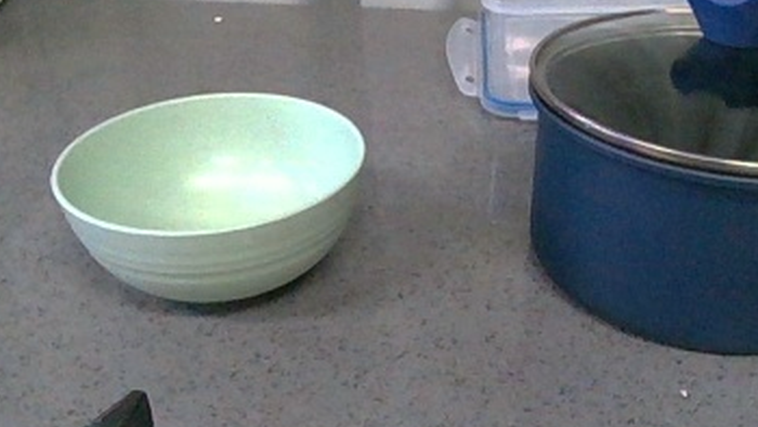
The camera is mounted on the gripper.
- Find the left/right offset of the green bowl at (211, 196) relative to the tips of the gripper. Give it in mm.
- left 115mm
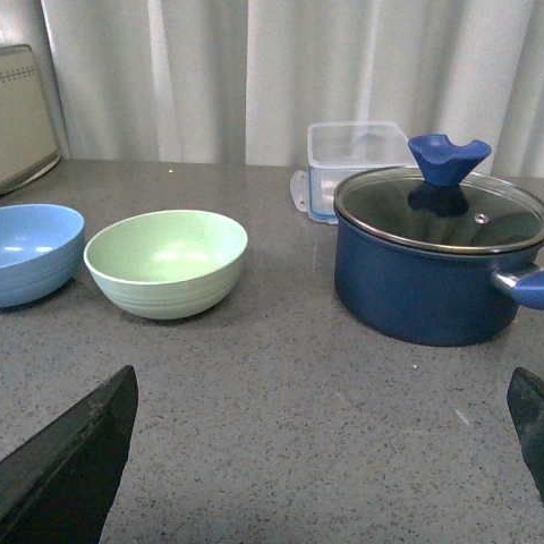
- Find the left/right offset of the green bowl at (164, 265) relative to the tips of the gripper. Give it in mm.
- left 117mm
